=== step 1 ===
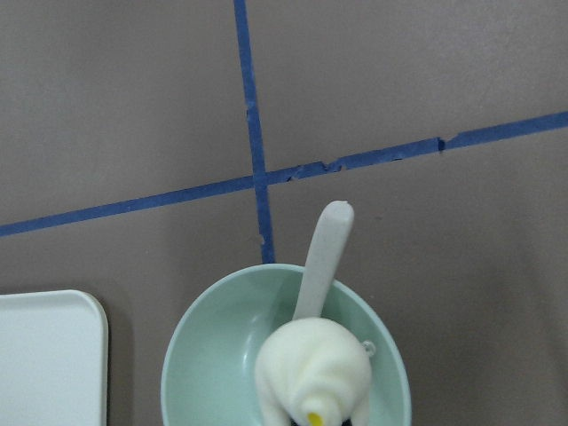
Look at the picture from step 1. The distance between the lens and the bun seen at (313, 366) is 18 centimeters.
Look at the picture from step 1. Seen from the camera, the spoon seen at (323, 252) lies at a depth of 23 centimeters.
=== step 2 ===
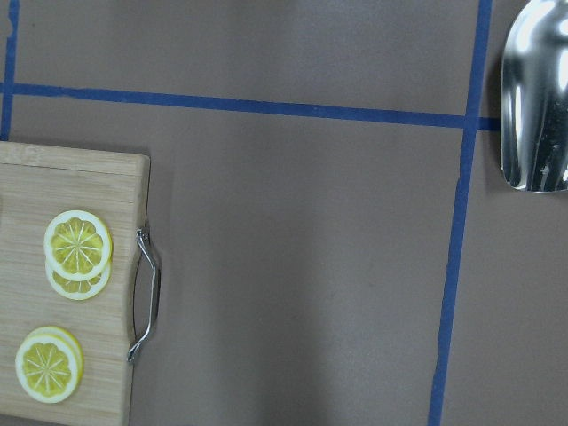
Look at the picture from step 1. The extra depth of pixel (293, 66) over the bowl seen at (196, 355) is 6 centimeters.
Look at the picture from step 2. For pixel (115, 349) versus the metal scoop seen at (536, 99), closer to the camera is the metal scoop seen at (536, 99).
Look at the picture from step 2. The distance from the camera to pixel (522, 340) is 32 centimeters.
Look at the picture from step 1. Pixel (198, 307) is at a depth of 24 centimeters.
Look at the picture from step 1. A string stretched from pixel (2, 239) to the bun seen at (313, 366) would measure 32 centimeters.
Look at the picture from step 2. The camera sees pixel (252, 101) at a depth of 34 centimeters.
